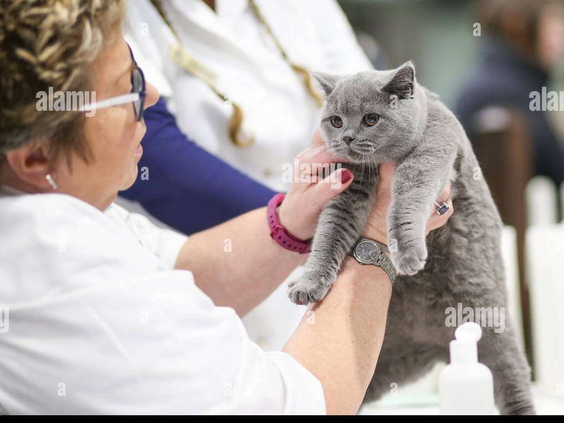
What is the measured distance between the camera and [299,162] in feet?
3.50

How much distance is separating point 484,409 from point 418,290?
21 cm

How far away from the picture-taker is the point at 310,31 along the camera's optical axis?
146 cm

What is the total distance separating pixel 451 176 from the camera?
3.17 feet

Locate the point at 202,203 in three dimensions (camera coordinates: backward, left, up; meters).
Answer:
(-1.24, 0.14, 0.01)

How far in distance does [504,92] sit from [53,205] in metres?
2.44

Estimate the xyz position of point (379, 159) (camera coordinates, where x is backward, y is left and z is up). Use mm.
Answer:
(-971, -142, 76)

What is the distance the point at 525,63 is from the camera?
2.94m

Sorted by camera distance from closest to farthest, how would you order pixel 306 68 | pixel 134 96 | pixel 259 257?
pixel 134 96
pixel 259 257
pixel 306 68

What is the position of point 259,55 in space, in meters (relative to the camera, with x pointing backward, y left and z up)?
(-1.36, 0.05, 0.32)

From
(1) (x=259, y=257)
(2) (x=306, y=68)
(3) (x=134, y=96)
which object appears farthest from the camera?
(2) (x=306, y=68)

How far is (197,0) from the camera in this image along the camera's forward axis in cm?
133

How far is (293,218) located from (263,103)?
373 mm

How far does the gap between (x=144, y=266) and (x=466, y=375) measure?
0.42 meters

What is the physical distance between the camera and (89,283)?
28.7 inches

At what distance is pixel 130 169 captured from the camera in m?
0.92

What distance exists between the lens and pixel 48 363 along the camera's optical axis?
72cm

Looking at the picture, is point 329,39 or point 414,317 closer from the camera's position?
point 414,317

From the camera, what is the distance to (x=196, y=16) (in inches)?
51.2

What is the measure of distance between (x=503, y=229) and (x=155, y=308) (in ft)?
2.43

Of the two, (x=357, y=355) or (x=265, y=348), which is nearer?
(x=357, y=355)

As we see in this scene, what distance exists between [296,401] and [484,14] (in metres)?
2.61
